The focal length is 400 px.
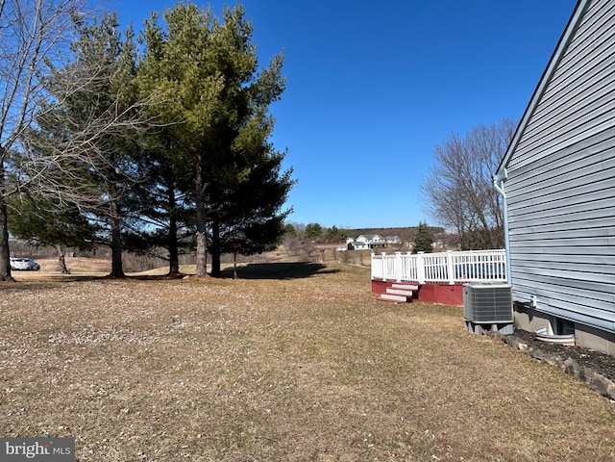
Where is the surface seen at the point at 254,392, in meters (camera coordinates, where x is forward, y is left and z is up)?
(4.05, 0.54, -1.64)

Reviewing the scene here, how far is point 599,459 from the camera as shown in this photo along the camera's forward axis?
9.11 feet

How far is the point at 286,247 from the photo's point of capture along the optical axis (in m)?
51.9

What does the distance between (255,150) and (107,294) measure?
7465mm

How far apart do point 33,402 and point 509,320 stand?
21.8 feet

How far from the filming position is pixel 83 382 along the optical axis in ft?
13.8

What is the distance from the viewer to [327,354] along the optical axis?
5438 millimetres

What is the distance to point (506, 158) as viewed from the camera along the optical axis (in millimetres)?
8133

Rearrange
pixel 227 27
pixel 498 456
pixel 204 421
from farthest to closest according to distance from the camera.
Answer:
1. pixel 227 27
2. pixel 204 421
3. pixel 498 456

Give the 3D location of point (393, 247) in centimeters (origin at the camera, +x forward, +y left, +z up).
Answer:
(6606, -1425, -279)

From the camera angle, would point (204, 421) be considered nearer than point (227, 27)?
Yes

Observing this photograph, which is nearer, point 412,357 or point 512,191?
point 412,357

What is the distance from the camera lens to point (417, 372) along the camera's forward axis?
4699mm

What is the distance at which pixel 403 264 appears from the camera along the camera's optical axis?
1170cm

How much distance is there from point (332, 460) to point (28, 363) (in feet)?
13.2

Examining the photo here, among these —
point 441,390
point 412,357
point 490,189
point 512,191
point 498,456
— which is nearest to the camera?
point 498,456

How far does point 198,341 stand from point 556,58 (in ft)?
23.7

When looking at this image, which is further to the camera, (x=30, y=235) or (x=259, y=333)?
(x=30, y=235)

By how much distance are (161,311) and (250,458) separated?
20.1 ft

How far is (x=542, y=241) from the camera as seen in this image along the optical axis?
6.87m

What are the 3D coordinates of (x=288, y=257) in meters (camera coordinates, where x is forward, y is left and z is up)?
(45.12, 2.12, -2.99)

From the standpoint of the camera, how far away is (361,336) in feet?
21.5

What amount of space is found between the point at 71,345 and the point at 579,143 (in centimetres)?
784
